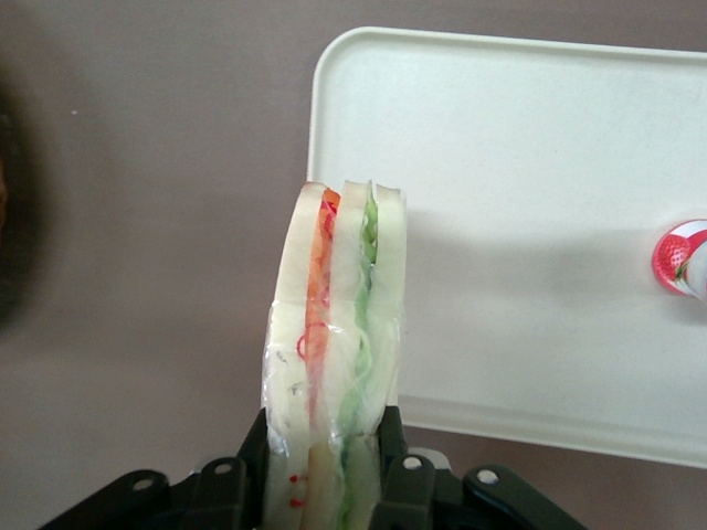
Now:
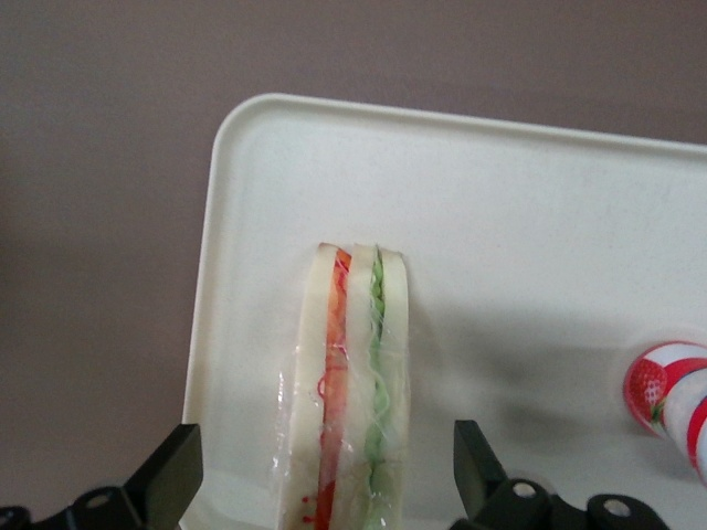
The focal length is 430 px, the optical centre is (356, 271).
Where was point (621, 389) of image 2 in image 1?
[650, 259]
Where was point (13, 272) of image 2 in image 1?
[134, 201]
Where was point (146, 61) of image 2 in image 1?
out of view
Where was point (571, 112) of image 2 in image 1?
[621, 29]
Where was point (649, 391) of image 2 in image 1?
[674, 257]
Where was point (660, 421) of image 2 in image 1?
[683, 277]
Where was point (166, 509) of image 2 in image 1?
on the gripper
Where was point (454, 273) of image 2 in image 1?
[519, 176]
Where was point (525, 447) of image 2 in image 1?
[573, 311]
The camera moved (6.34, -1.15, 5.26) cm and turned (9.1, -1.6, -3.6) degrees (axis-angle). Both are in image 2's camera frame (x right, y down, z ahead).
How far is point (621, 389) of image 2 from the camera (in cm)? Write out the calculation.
In image 1: (650, 259)
Lens distortion: small
Corrected for the turn = (650, 259) rotated by (-9.1, 1.6, 3.6) degrees = (670, 348)
Disparity in x = 670 - 621 = 49 px
Pixels from centre = 670 - 356 = 314 px
Depth = (focal length * move right - pixels from centre * move ahead) / disparity = (430 * 6.34 - 314 * 5.26) / 49 = (2726.2 - 1651.64) / 49 = 1074.56 / 49 = 21.9 cm
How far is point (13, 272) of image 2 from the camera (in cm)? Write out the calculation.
In image 1: (134, 201)
Lens distortion: small
Corrected for the turn = (134, 201) rotated by (-9.1, 1.6, 3.6) degrees = (155, 257)
Disparity in x = 155 - 13 = 142 px
Pixels from centre = 155 - 356 = -201 px
Depth = (focal length * move right - pixels from centre * move ahead) / disparity = (430 * 6.34 - (-201) * 5.26) / 142 = (2726.2 - (-1057.26)) / 142 = 3783.46 / 142 = 26.6 cm
